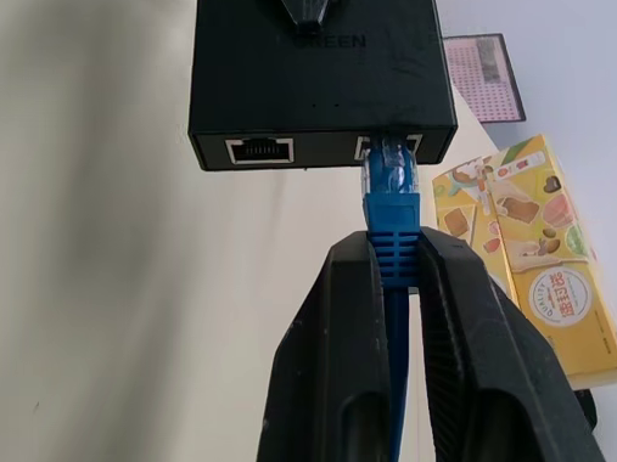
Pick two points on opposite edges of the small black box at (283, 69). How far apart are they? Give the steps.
Actual size ≈ 5.9 cm
Edge pixels: (194, 69), (446, 69)
Size in the image = 446 - 194 = 252 px
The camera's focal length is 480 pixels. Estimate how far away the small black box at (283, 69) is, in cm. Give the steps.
Depth = focal length * actual size / size in the image = 480 * 5.9 / 252 = 11.2 cm
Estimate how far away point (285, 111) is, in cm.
10.8
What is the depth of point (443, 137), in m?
0.108
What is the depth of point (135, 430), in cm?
16.3
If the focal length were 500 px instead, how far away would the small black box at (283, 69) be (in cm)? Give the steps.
Depth = focal length * actual size / size in the image = 500 * 5.9 / 252 = 11.7 cm
